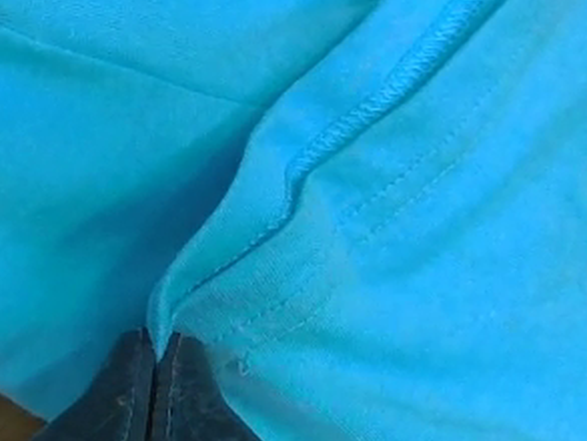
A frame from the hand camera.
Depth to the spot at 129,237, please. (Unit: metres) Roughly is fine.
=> The spot at 129,237 sits about 0.16 m away.
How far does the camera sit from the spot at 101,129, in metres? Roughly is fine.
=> Depth: 0.15 m.
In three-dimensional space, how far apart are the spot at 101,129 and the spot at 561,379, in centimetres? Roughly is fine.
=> Close to 13 cm.
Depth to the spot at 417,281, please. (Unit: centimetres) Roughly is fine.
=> Roughly 18 cm.
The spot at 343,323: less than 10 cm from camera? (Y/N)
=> N
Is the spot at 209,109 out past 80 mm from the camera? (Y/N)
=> Y
